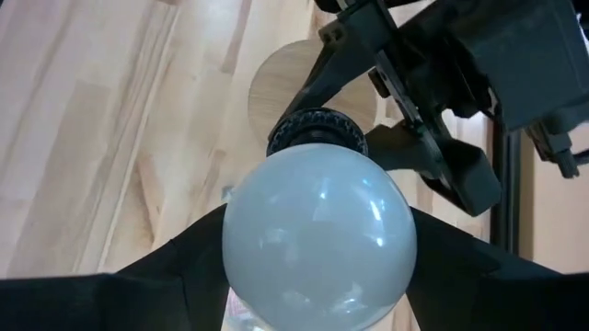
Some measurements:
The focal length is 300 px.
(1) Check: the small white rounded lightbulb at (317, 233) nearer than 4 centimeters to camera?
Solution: No
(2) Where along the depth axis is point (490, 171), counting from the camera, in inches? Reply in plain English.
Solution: In camera coordinates, point (490, 171) has a depth of 7.2 inches.
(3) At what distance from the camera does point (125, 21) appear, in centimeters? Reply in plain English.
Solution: The camera is separated from point (125, 21) by 40.2 centimeters.
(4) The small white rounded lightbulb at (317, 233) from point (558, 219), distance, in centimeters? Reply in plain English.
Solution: A string stretched from the small white rounded lightbulb at (317, 233) to point (558, 219) would measure 60.9 centimeters.
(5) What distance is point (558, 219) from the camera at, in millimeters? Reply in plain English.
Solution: The distance between the lens and point (558, 219) is 498 millimeters.
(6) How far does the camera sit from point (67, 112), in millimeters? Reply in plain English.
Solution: In this image, the depth of point (67, 112) is roughly 365 millimeters.
